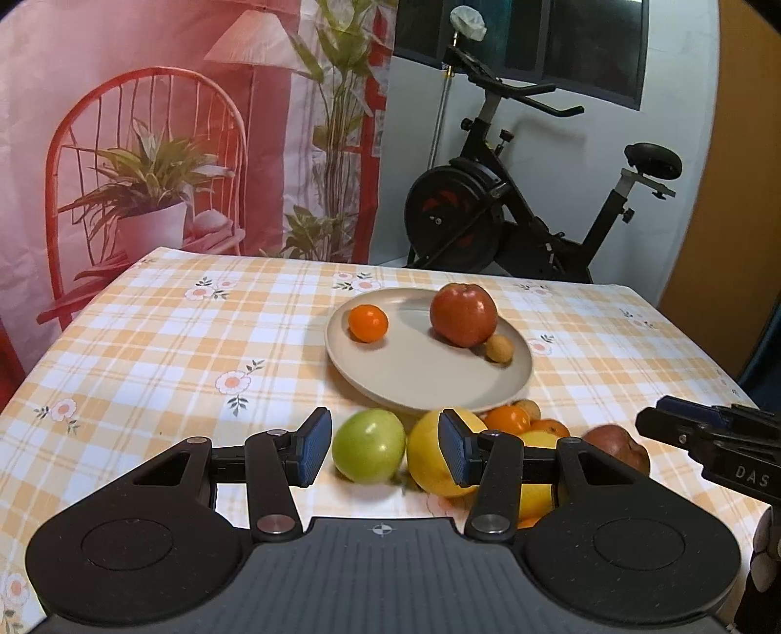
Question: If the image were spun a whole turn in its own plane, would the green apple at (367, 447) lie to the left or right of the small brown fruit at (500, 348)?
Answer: Left.

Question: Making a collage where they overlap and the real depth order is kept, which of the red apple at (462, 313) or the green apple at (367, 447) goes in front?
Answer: The green apple.

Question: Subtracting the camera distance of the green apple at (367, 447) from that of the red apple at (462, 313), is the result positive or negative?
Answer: Positive.

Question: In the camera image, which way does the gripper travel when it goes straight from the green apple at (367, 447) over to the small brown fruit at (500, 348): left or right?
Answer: Right.

